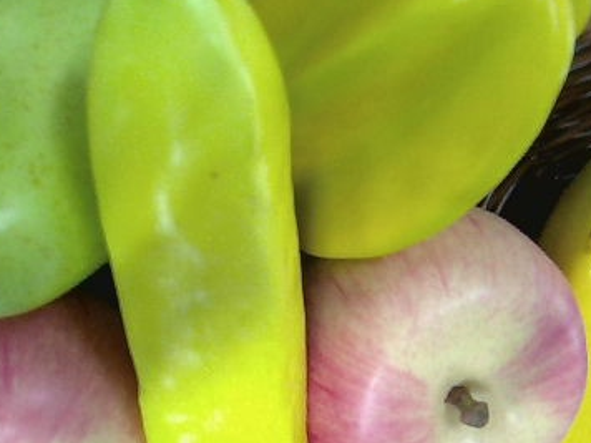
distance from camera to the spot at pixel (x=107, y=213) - 13.1 centimeters.
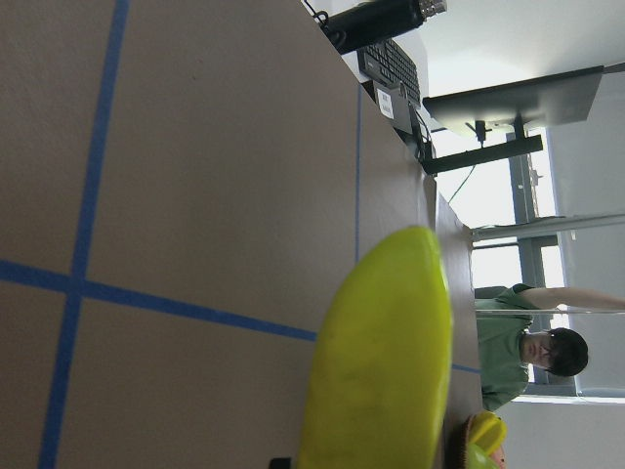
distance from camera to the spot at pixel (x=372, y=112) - 73.8 centimeters.
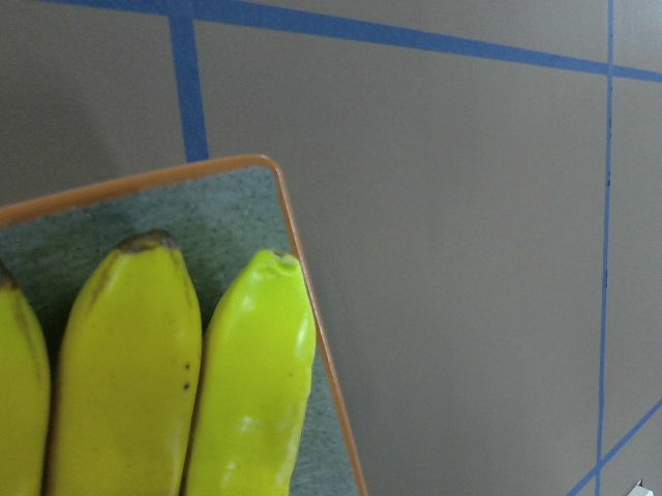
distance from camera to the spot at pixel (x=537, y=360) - 40.0 centimeters.
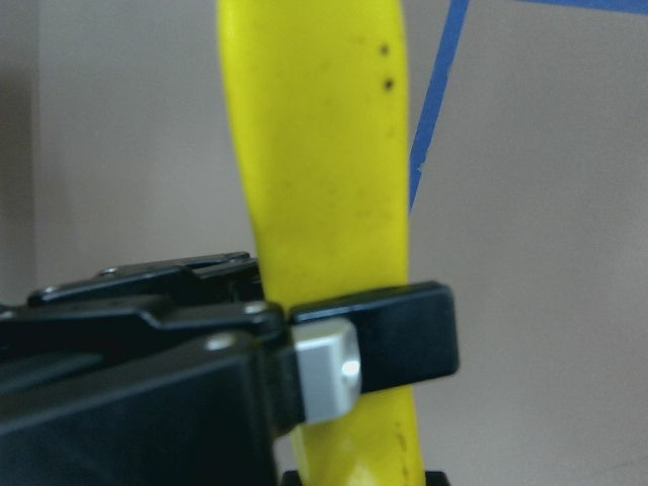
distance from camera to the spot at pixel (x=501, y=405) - 28.0 centimeters.
